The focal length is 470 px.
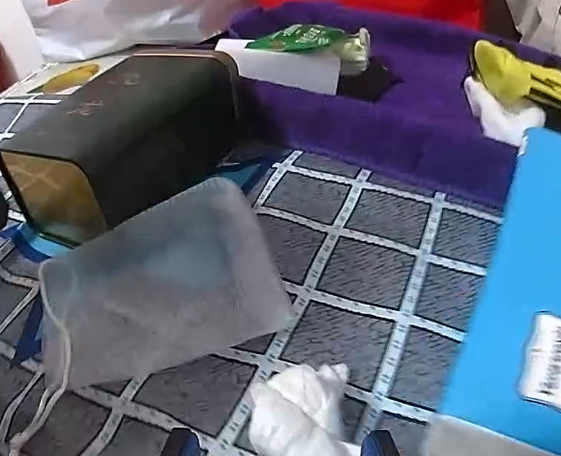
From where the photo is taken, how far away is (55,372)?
6.75 inches

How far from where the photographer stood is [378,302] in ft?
0.627

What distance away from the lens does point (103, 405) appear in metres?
0.159

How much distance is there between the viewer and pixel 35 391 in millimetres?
165

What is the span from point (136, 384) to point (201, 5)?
1.338 feet

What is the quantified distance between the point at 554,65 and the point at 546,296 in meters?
0.269

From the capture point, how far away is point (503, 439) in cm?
8.7

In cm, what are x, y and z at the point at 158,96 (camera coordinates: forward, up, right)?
(22.4, 6.7, -6.0)

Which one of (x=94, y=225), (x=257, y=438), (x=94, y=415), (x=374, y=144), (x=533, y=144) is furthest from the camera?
(x=374, y=144)

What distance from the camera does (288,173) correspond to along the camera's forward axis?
262mm

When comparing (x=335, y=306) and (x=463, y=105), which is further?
(x=463, y=105)

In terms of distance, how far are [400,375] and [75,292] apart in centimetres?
14.8

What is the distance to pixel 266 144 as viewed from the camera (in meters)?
0.288

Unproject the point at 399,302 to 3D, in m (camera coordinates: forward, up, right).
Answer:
(0.189, -0.030, 0.049)

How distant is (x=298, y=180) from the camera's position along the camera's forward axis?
10.05 inches

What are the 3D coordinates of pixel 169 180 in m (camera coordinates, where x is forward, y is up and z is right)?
(0.238, 0.026, -0.056)

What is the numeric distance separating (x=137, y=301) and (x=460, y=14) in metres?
0.377

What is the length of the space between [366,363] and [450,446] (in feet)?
0.236

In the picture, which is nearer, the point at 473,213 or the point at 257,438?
the point at 257,438

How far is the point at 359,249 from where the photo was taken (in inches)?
8.46

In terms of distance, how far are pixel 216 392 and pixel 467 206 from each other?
0.158 meters

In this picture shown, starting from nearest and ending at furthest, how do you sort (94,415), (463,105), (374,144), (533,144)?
(94,415) → (533,144) → (374,144) → (463,105)

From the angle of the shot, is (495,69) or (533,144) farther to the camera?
(495,69)
